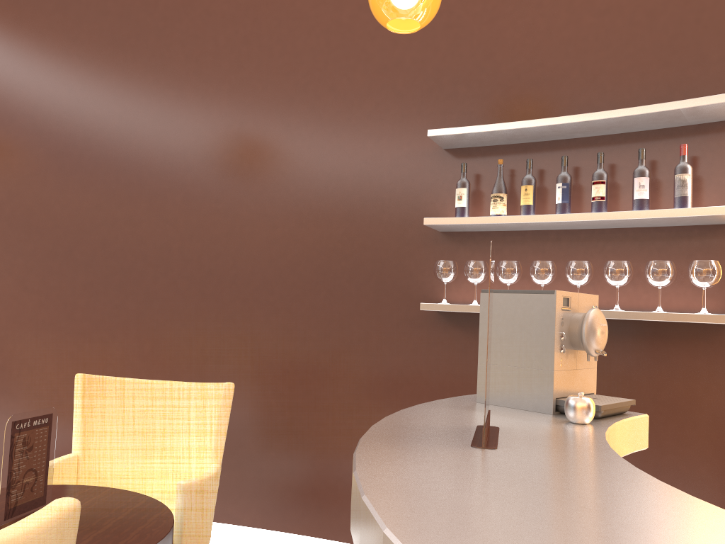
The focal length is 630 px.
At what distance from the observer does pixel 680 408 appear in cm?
270

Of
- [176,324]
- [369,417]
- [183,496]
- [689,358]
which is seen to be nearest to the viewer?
[183,496]

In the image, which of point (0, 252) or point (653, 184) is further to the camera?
point (0, 252)

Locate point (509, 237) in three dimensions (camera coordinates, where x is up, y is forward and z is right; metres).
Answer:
(0.17, 3.17, 0.74)

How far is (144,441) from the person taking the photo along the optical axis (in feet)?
9.50

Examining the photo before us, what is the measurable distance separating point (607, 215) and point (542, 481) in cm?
194

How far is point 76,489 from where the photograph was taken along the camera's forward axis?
7.27ft

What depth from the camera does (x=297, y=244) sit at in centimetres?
362

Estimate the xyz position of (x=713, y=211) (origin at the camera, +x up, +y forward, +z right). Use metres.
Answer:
(0.24, 2.46, 1.37)

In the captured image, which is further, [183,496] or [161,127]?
[161,127]

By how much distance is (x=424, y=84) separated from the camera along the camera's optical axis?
3.43 metres

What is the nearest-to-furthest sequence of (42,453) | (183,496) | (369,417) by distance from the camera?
(42,453)
(183,496)
(369,417)

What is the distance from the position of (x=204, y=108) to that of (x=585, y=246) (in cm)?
236

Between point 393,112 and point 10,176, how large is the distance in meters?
2.45

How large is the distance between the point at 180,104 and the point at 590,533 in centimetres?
365

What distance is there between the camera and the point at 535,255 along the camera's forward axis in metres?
3.10

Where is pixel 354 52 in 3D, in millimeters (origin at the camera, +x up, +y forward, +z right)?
(1260, 3599, -47)

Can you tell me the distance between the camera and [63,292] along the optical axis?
387 cm

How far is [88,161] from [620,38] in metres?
3.11

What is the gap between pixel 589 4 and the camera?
10.0 ft

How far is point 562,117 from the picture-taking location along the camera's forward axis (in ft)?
9.29

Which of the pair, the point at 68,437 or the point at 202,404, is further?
the point at 68,437

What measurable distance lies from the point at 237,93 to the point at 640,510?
3.43 metres
